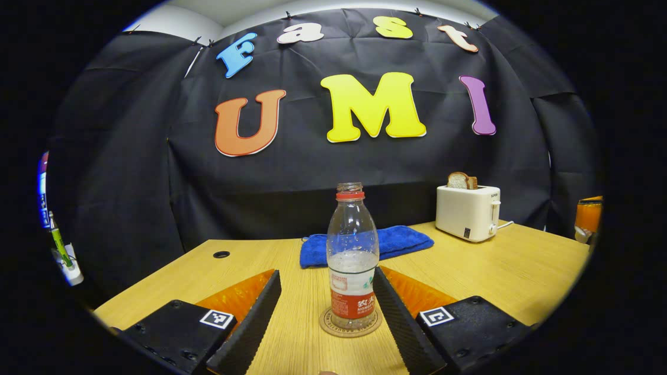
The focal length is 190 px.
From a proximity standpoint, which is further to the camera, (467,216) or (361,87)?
(361,87)

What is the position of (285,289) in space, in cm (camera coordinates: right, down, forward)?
(-8.4, 20.5, 28.3)

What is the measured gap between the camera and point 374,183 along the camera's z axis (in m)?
0.566

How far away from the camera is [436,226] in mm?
545

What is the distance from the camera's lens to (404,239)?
0.434m

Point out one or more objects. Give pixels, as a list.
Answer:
- clear plastic water bottle (353, 255)
- pale wooden table (502, 273)

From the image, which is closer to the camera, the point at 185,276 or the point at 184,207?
the point at 185,276

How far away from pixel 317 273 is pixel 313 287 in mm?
51

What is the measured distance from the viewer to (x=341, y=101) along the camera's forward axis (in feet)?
1.865

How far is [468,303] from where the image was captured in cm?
6.3

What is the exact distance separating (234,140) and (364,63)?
1.880 feet

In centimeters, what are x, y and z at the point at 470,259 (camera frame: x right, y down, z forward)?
(30.2, 17.4, 30.9)

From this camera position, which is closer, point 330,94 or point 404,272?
point 404,272

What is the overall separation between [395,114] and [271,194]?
1.648 ft

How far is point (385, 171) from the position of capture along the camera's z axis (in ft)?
1.858

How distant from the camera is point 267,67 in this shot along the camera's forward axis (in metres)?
0.605

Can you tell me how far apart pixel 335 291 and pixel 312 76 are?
72.1 centimetres

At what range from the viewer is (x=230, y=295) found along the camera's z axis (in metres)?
0.091
